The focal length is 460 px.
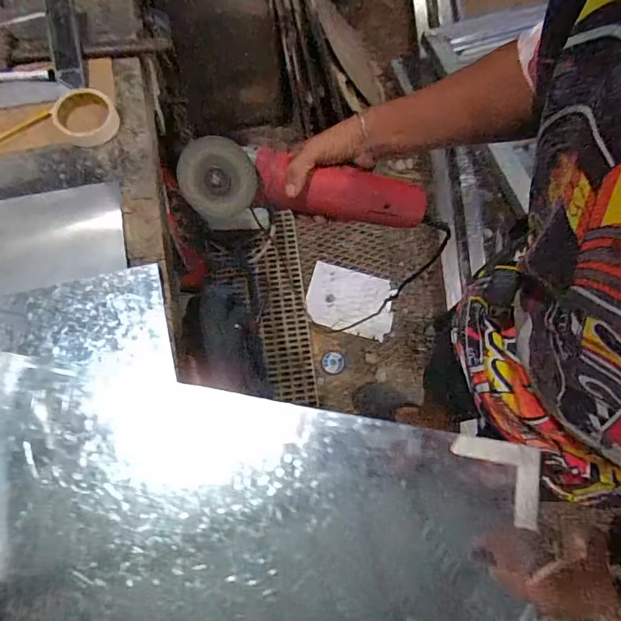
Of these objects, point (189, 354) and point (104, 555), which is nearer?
point (104, 555)

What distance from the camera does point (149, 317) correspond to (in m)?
0.64

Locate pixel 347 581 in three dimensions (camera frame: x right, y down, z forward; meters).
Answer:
(0.044, 0.323, 0.548)

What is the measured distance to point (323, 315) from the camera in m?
1.50

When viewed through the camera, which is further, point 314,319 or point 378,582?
point 314,319

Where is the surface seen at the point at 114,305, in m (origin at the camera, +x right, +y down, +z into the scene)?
(-0.272, -0.007, 0.638)

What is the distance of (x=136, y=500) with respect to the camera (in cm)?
56.2

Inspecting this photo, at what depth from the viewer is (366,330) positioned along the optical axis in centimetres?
149.4

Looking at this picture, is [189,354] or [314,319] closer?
[189,354]

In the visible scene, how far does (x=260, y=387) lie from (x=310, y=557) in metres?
0.87

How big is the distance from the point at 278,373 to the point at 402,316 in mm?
438

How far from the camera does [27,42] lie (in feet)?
2.48

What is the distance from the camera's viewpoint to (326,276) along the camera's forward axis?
151.9 centimetres

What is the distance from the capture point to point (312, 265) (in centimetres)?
151.6

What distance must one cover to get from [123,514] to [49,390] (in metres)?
0.19

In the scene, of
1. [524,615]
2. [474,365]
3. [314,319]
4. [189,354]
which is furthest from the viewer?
[314,319]

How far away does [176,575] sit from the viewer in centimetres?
53.8

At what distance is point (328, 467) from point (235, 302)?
0.94 metres

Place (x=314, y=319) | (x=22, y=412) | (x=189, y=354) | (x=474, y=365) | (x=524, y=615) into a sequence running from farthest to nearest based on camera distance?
(x=314, y=319) > (x=189, y=354) > (x=474, y=365) > (x=22, y=412) > (x=524, y=615)

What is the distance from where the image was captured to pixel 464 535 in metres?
0.55

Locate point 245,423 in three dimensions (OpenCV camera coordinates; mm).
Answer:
(-82, 144, 588)

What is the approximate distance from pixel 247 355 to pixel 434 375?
59.5cm

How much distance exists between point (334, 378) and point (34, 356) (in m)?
0.98
